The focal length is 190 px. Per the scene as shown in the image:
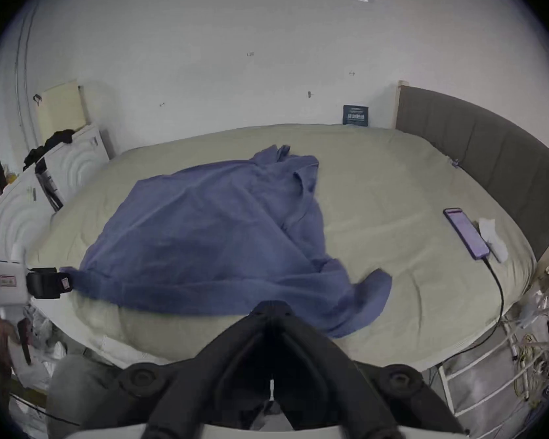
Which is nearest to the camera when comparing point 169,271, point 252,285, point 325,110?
point 252,285

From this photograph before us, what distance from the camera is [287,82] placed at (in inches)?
36.40

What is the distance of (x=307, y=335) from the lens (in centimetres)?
7.0

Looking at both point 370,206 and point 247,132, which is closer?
point 370,206

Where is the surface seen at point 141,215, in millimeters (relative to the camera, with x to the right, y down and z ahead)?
(-355, -13, 419)

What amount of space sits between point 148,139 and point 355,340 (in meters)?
1.61

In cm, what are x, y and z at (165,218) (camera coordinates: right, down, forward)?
(-25.7, -0.4, 39.2)

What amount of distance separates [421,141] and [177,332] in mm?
1104

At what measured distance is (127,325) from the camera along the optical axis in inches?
8.11

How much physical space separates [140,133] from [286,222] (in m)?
1.44

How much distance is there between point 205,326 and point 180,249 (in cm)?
15.4

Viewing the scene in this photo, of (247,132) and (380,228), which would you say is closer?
(380,228)

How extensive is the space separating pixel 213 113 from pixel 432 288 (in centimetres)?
132.2

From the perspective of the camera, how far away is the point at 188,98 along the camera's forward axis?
965 millimetres

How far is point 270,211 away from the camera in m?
0.38

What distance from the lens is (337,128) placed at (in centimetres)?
90.9

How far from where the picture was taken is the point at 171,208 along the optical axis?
0.41 meters

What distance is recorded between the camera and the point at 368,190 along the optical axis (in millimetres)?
432

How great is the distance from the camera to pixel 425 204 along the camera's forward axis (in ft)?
1.24

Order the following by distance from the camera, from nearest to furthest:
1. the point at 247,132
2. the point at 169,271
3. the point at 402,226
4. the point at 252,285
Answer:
the point at 252,285 < the point at 169,271 < the point at 402,226 < the point at 247,132

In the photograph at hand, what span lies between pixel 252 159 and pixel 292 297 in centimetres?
46.9

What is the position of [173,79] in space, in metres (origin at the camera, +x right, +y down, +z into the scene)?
(-0.653, -0.908, 0.867)

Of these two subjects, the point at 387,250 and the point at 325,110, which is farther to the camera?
the point at 325,110
